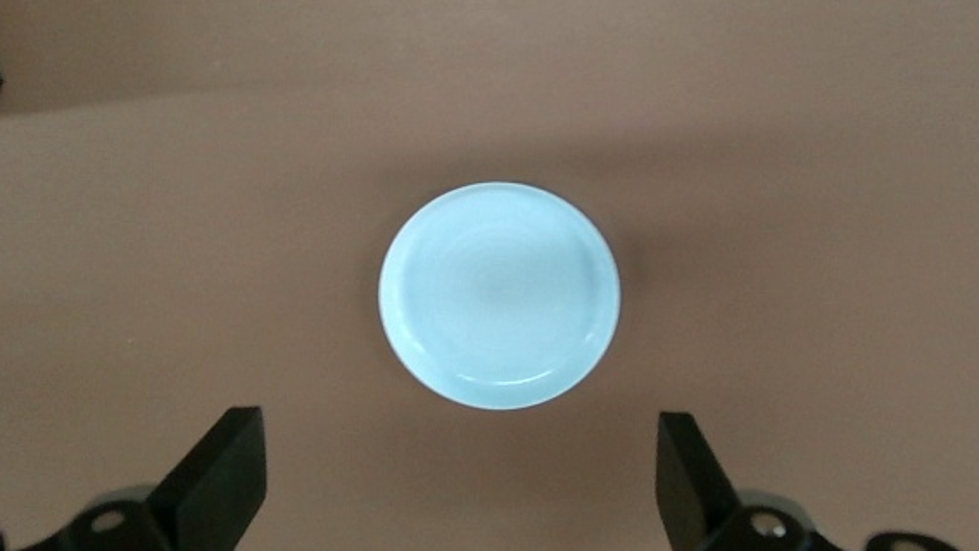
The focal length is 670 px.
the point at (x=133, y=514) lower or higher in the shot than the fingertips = lower
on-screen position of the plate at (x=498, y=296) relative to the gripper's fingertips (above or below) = above
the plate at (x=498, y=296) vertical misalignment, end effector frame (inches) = 2.8 down
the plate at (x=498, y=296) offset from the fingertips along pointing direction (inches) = 14.3
